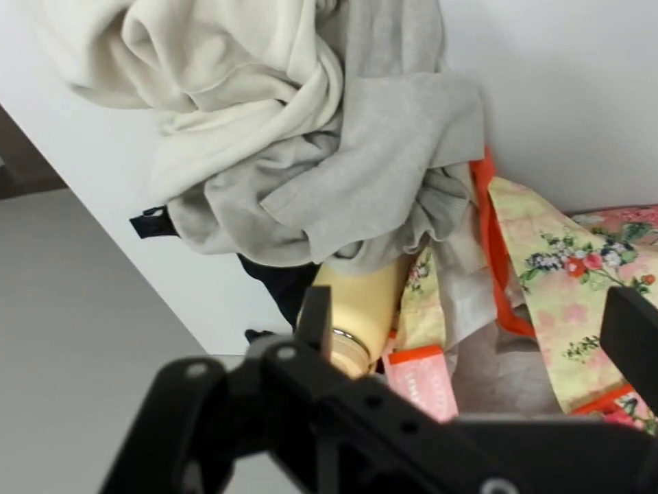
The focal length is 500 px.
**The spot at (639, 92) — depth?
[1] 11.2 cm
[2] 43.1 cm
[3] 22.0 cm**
[2] 43.1 cm

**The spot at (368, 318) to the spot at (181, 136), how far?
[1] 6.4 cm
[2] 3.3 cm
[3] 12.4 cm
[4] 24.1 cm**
[4] 24.1 cm

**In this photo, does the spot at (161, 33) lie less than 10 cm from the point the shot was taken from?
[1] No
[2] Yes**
[1] No

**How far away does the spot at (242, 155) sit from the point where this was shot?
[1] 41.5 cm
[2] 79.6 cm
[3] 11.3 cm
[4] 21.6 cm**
[1] 41.5 cm

